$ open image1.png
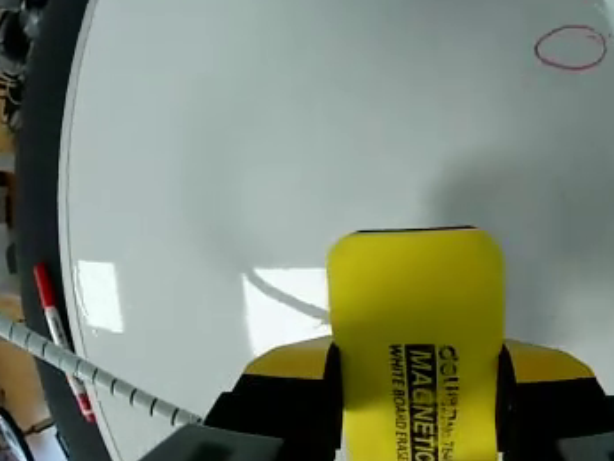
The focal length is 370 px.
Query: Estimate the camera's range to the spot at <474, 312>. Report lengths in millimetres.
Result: 90
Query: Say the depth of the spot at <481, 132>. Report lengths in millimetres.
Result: 165
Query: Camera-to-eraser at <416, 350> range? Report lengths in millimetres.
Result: 92
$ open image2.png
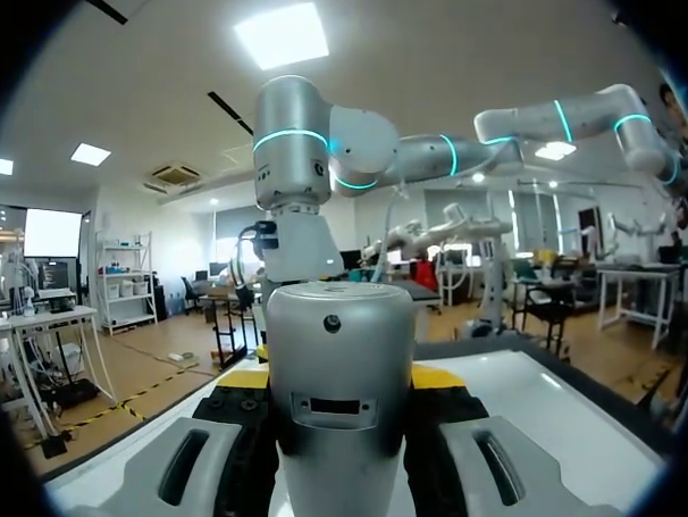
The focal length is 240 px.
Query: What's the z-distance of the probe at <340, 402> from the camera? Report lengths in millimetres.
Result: 65
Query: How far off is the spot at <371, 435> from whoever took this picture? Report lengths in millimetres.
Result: 64
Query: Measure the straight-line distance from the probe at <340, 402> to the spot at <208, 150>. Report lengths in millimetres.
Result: 3626
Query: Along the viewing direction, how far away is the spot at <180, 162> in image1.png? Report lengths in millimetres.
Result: 226
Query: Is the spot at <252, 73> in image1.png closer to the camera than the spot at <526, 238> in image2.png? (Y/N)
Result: Y
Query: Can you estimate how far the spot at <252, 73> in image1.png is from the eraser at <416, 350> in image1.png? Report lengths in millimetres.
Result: 179
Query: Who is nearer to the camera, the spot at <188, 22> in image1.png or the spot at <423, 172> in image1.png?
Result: spot at <423, 172> in image1.png
